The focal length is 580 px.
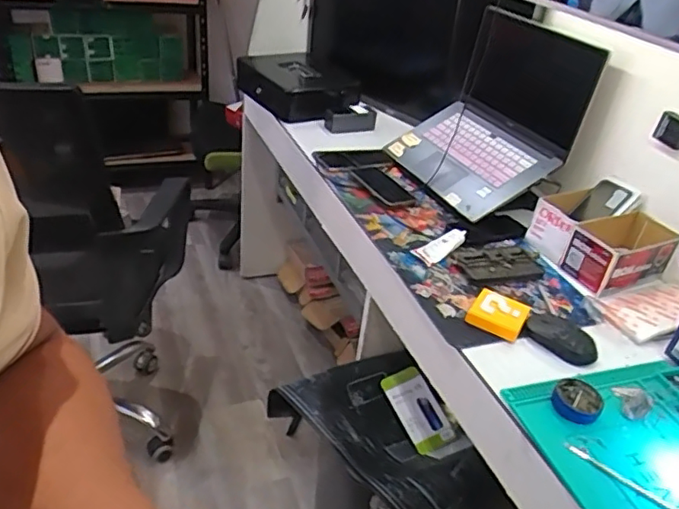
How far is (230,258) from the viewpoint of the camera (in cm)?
215.2

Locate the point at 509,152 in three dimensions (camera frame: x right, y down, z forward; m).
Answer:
(0.337, -0.203, 1.156)

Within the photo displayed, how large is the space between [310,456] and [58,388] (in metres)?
1.380

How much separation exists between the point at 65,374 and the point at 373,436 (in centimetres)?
84.5

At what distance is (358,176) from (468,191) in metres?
0.229

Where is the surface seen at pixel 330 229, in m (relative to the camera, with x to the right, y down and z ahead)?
(-0.019, -0.052, 1.234)

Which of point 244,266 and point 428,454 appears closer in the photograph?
point 428,454

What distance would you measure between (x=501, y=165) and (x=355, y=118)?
40.0 centimetres

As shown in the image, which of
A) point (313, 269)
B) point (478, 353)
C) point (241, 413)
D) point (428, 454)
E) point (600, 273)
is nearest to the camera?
point (478, 353)

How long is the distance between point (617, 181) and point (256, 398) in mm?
1102

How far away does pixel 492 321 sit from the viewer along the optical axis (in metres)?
0.872

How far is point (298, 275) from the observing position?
204.2cm

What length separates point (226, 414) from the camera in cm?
167.9

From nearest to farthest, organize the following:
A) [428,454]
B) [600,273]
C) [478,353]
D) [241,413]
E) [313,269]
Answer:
[478,353], [600,273], [428,454], [241,413], [313,269]

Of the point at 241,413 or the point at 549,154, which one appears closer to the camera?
the point at 549,154

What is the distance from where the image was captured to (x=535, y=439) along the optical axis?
2.392 feet

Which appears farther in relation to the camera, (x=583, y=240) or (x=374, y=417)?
(x=374, y=417)

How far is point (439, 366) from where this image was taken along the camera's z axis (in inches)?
35.38

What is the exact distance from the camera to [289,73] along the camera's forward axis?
153.6cm

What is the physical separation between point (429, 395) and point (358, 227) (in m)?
0.370

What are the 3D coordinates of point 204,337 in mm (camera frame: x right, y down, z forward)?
(-434, 268, 1876)

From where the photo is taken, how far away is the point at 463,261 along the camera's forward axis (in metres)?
1.006

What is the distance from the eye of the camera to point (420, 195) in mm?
1198
